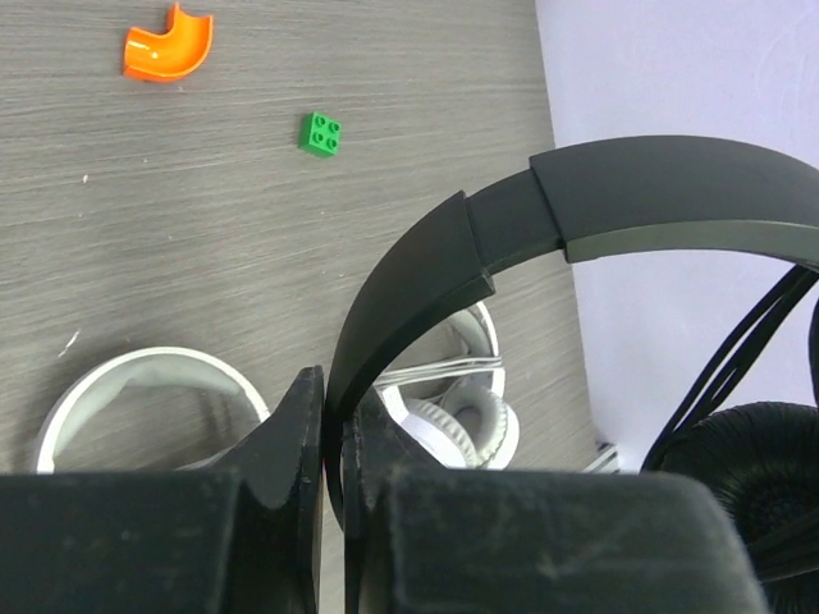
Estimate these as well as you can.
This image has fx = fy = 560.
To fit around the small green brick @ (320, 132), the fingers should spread 3.9 centimeters.
